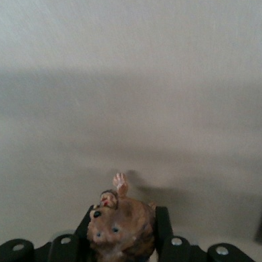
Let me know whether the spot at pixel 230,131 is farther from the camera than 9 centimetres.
yes
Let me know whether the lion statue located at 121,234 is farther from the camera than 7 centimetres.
yes
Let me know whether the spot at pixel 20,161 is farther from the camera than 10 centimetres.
yes
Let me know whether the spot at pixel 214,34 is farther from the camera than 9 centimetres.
yes
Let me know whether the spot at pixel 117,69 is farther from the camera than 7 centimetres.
yes
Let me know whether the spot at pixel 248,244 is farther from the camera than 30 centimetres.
no
